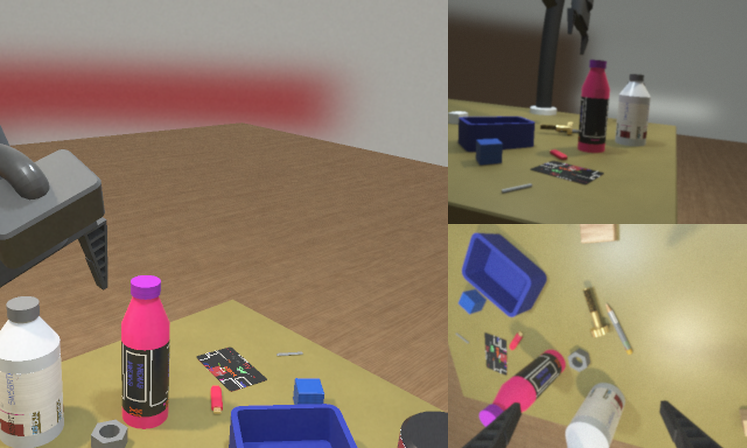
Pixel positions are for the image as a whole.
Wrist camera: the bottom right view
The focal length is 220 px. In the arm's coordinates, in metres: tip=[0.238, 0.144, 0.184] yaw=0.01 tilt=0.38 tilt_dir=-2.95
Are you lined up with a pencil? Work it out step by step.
Pencil: at (619, 330)
Where the gripper would land: (641, 317)
Offset right in the image ≈ -0.030 m
Offset up in the image ≈ -0.022 m
Image right, in the arm's axes = (cos(yaw), sin(yaw)) = (cos(0.01), sin(0.01)) = (1.000, 0.010)
Image up, in the arm's axes = (-sin(yaw), cos(yaw)) = (-0.010, 1.000)
Move = offset right × image right + offset up × image up = -0.030 × (1.000, 0.010) + (-0.022) × (-0.010, 1.000) = (-0.030, -0.022) m
Goal = tip + move = (0.238, 0.144) + (-0.030, -0.022) = (0.208, 0.122) m
Length of the move = √((-0.030)² + (-0.022)²) = 0.037 m
Lined up (within 0.02 m)? 0.037 ≥ 0.02, so no
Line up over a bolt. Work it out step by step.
Bolt: at (598, 327)
Where the gripper would land: (641, 317)
Offset right in the image ≈ -0.059 m
Offset up in the image ≈ -0.015 m
Image right, in the arm's axes = (cos(yaw), sin(yaw)) = (cos(0.01), sin(0.01)) = (1.000, 0.010)
Image up, in the arm's axes = (-sin(yaw), cos(yaw)) = (-0.010, 1.000)
Move = offset right × image right + offset up × image up = -0.059 × (1.000, 0.010) + (-0.015) × (-0.010, 1.000) = (-0.059, -0.016) m
Goal = tip + move = (0.238, 0.144) + (-0.059, -0.016) = (0.179, 0.128) m
Length of the move = √((-0.059)² + (-0.016)²) = 0.061 m
Lined up before moving (within 0.02 m)? 0.061 ≥ 0.02, so no
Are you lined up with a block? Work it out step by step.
Block: at (598, 231)
Where the gripper would land: (641, 317)
Offset right in the image ≈ -0.061 m
Offset up in the image ≈ 0.113 m
Image right, in the arm's axes = (cos(yaw), sin(yaw)) = (cos(0.01), sin(0.01)) = (1.000, 0.010)
Image up, in the arm's axes = (-sin(yaw), cos(yaw)) = (-0.010, 1.000)
Move = offset right × image right + offset up × image up = -0.061 × (1.000, 0.010) + 0.113 × (-0.010, 1.000) = (-0.062, 0.112) m
Goal = tip + move = (0.238, 0.144) + (-0.062, 0.112) = (0.176, 0.256) m
Length of the move = √((-0.062)² + 0.112²) = 0.128 m
Lined up (within 0.02 m)? 0.128 ≥ 0.02, so no
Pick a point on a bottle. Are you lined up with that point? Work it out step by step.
Bottle: at (593, 425)
Where the gripper would land: (641, 317)
Offset right in the image ≈ -0.037 m
Offset up in the image ≈ -0.127 m
Image right, in the arm's axes = (cos(yaw), sin(yaw)) = (cos(0.01), sin(0.01)) = (1.000, 0.010)
Image up, in the arm's axes = (-sin(yaw), cos(yaw)) = (-0.010, 1.000)
Move = offset right × image right + offset up × image up = -0.037 × (1.000, 0.010) + (-0.127) × (-0.010, 1.000) = (-0.036, -0.127) m
Goal = tip + move = (0.238, 0.144) + (-0.036, -0.127) = (0.202, 0.017) m
Length of the move = √((-0.036)² + (-0.127)²) = 0.132 m
Lined up (within 0.02 m)? 0.132 ≥ 0.02, so no
